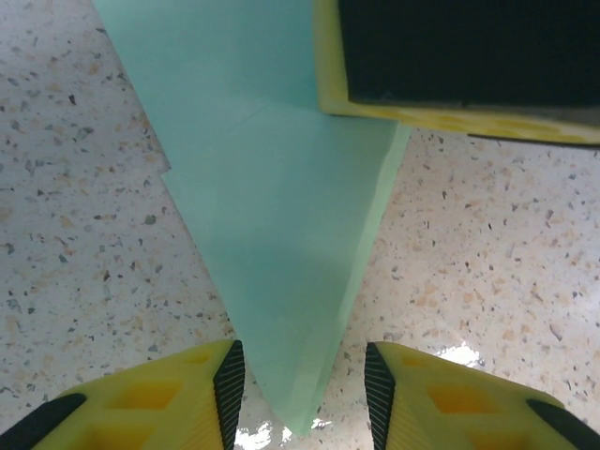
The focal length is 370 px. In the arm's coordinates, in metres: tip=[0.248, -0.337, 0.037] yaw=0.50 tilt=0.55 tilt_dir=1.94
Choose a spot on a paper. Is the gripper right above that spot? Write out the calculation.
Paper: pixel (279, 185)
Spot straight below the gripper: (298, 334)
Gap right in the picture ≈ -0.007 m
Gap up in the picture ≈ 0.049 m
Picture right, in the arm's axes = (cos(yaw), sin(yaw)) = (cos(0.50), sin(0.50)) = (0.878, 0.479)
Picture up, in the arm's axes = (-sin(yaw), cos(yaw)) = (-0.479, 0.878)
Move = gap right · picture right + gap up · picture up = -0.007 · (0.878, 0.479) + 0.049 · (-0.479, 0.878) = (-0.030, 0.040) m
Target = tip + move = (0.248, -0.337) + (-0.030, 0.040) = (0.218, -0.297) m
Length of the move = √((-0.030)² + 0.040²) = 0.050 m
Lined up (within 0.02 m)? 0.050 ≥ 0.02, so no
